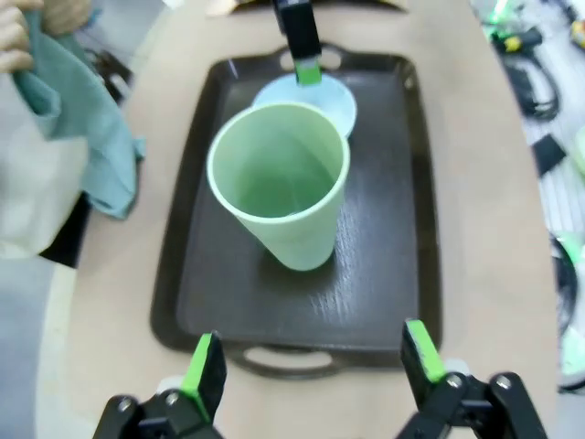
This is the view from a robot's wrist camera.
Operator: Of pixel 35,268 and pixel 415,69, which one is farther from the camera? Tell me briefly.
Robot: Pixel 35,268 sits farther back.
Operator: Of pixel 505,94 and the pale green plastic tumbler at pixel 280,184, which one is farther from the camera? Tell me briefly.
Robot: Pixel 505,94 sits farther back.
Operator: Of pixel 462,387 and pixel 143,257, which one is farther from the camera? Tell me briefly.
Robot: Pixel 143,257 sits farther back.
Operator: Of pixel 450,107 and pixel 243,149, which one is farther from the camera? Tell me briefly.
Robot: Pixel 450,107 sits farther back.
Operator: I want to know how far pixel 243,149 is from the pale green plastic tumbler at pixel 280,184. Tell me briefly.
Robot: ~6.6 cm
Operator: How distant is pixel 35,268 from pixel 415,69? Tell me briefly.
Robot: I'd say 177.5 cm.
